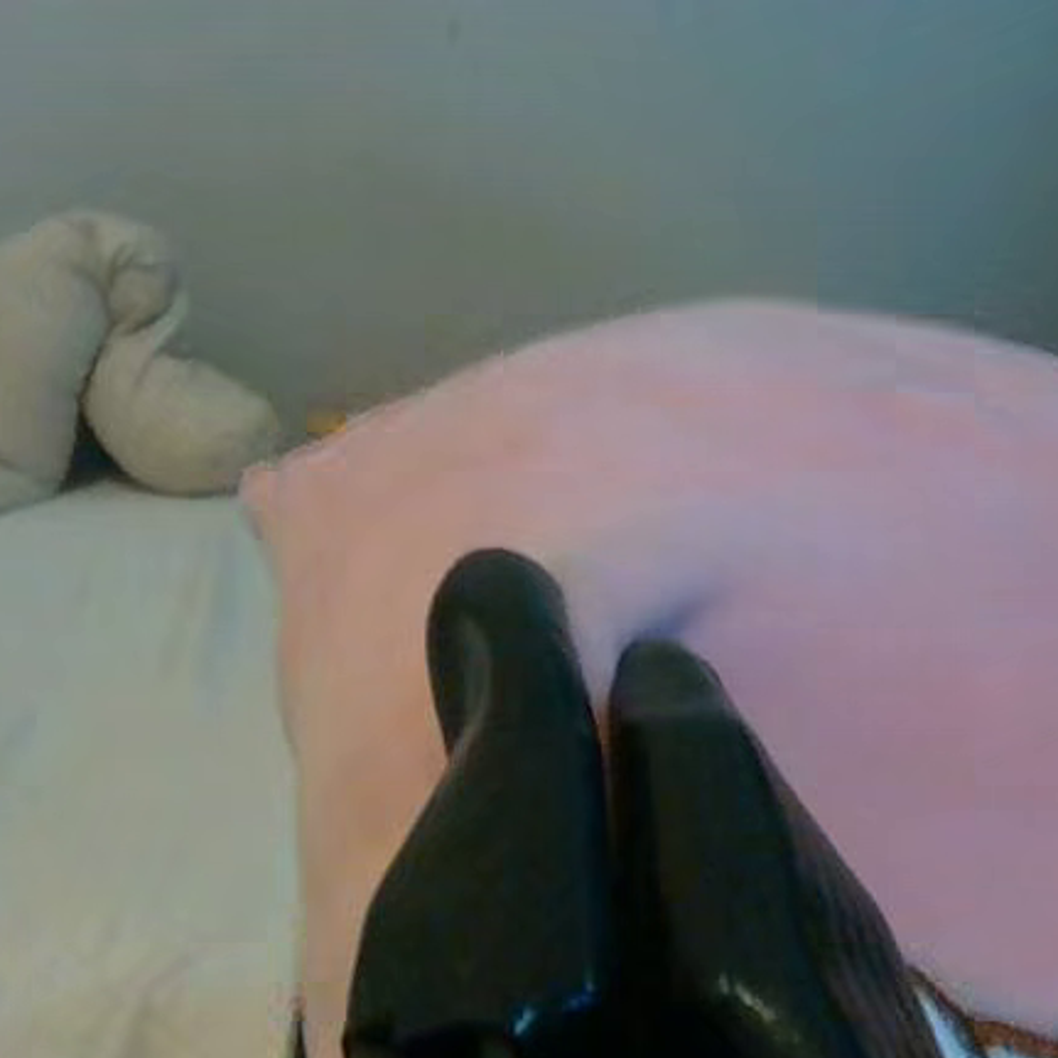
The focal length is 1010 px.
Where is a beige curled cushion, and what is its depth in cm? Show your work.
Position in the image: (40, 366)
Opposite edges: (18, 233), (48, 497)
Size in pixels = sqrt((48 - 18)^2 + (497 - 233)^2) = 266 px
True size ≈ 27.2 cm
Distance = focal length * true size / size in pixels = 1010 * 27.2 / 266 = 103.3 cm
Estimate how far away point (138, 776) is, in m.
0.618
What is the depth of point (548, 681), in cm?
7.8
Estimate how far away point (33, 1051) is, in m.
0.423
